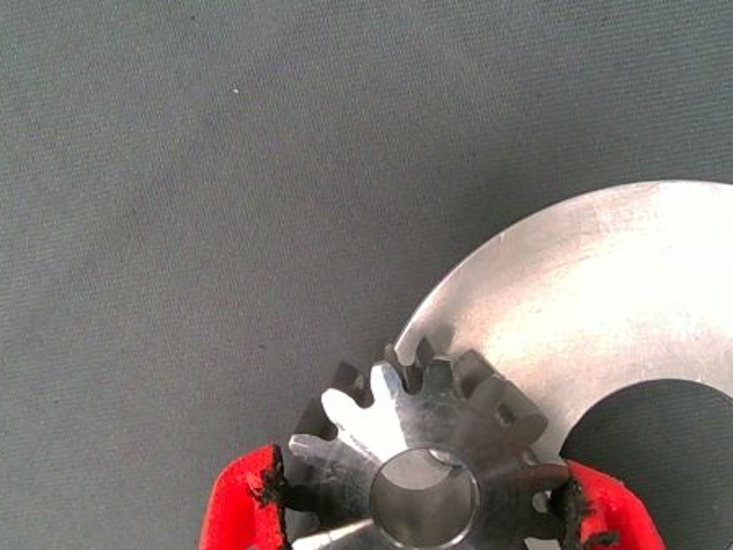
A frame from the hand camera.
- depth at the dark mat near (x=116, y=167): 14.8 cm
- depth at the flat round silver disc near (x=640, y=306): 13.6 cm
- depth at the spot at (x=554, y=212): 13.7 cm
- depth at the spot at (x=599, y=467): 14.4 cm
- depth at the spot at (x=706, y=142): 14.3 cm
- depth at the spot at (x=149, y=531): 14.8 cm
